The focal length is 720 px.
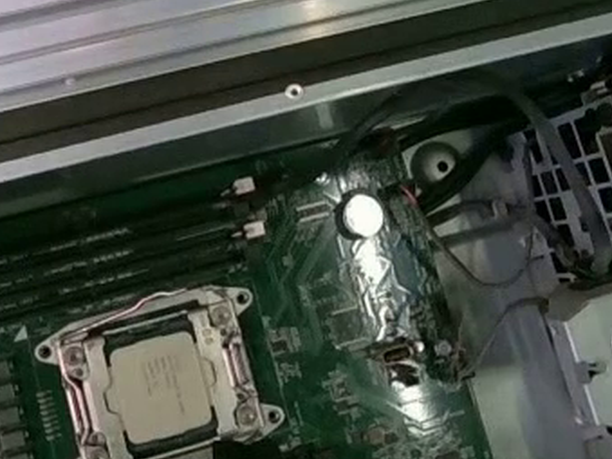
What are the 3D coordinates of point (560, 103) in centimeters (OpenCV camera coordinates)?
(12.0, -6.0, 35.3)

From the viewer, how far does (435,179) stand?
38.4 centimetres

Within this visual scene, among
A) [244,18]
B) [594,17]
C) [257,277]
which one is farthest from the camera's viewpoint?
[244,18]

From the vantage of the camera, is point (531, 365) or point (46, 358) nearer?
point (46, 358)

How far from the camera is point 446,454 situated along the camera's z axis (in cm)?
35.9

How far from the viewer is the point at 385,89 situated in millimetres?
210

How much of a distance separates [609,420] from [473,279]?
0.351 feet

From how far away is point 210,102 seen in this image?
0.194 metres

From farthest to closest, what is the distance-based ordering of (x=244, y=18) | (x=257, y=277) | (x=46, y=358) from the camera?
(x=244, y=18) → (x=257, y=277) → (x=46, y=358)

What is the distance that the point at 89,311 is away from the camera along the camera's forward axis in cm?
32.5

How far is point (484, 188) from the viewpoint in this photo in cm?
39.3

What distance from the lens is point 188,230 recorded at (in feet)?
1.099

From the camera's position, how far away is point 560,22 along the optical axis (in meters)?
0.219

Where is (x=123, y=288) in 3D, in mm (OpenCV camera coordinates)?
(-85, 27, 327)

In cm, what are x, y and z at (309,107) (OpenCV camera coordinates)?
(0.1, -3.5, 20.3)

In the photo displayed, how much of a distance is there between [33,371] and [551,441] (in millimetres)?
257

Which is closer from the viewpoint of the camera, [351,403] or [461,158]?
[351,403]

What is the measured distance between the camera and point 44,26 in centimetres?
35.3

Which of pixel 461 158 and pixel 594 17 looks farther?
pixel 461 158

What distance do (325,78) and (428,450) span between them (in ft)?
0.719

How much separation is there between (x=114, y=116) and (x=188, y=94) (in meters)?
0.021

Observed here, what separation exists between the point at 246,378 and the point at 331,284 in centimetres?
6.0

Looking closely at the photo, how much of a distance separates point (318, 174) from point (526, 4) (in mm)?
156
